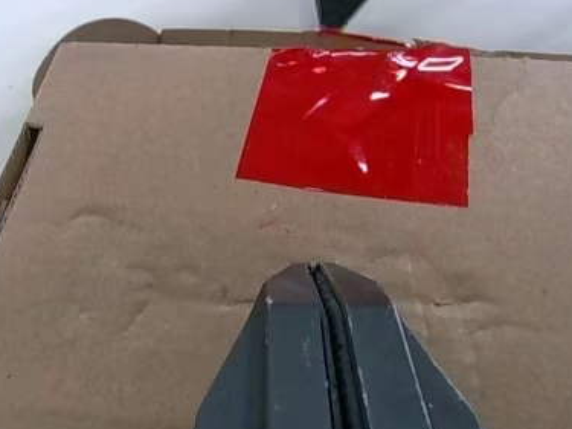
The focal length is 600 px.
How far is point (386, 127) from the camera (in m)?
0.12
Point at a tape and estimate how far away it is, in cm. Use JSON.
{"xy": [366, 122], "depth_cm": 12.0}
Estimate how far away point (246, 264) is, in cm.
10.6
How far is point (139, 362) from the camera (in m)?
0.10
